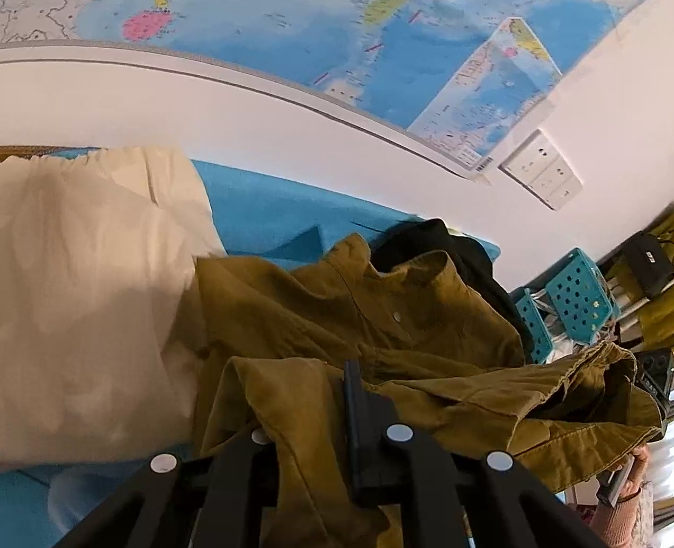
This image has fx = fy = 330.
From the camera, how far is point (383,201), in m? Somewhere near 0.433 meters.
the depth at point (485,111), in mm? Roughly 319 millimeters.
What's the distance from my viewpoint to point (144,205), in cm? About 19.8 centimeters from the camera.
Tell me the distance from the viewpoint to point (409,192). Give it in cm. Close to 43.2 centimeters.
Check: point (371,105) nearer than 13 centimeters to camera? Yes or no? no
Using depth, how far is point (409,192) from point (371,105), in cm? It comes to 16.1 centimeters.
